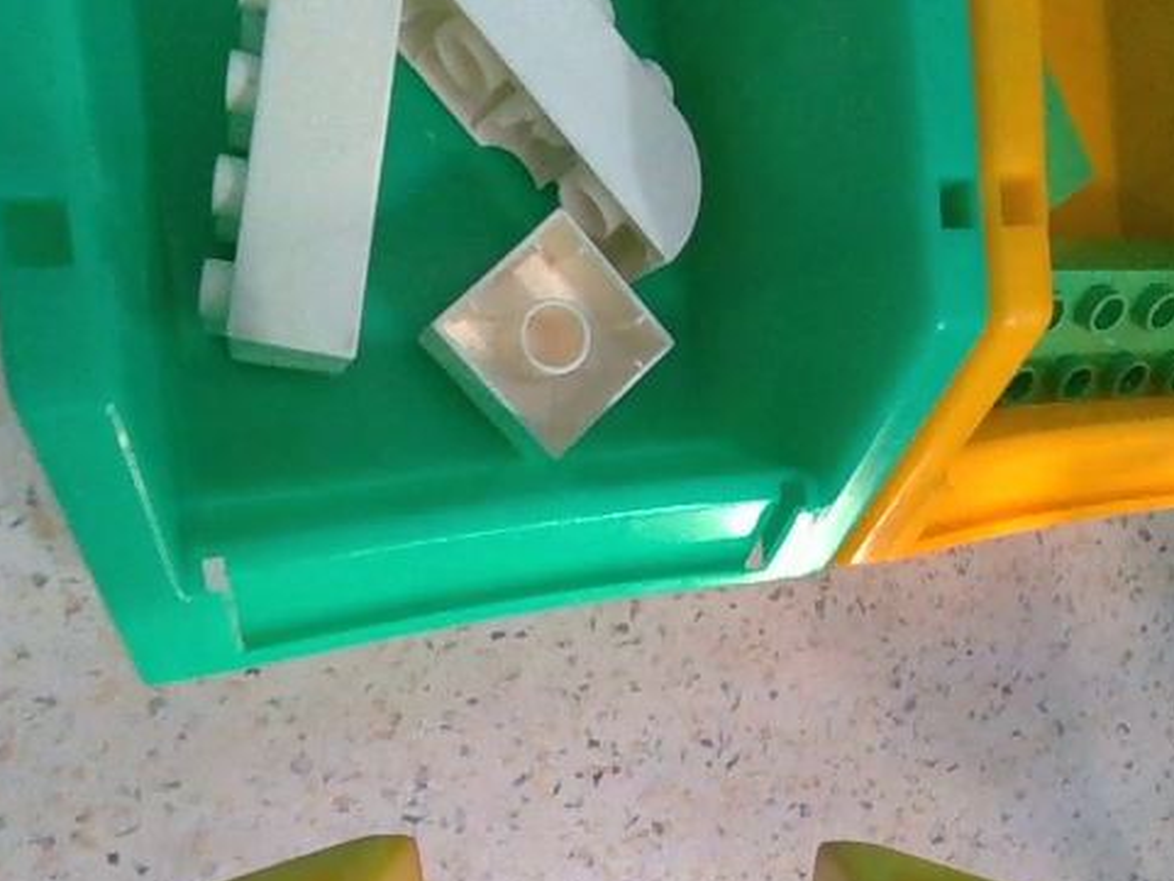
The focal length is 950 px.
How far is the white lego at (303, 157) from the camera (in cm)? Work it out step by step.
Actual size: about 1.9 cm
Edges: (249, 151), (380, 166)
Size in pixels = sqrt((380 - 249)^2 + (166 - 151)^2) = 132 px
Depth = focal length * actual size / size in pixels = 950 * 1.9 / 132 = 13.7 cm
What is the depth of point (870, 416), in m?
0.146
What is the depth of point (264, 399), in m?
0.171
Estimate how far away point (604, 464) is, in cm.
16.8
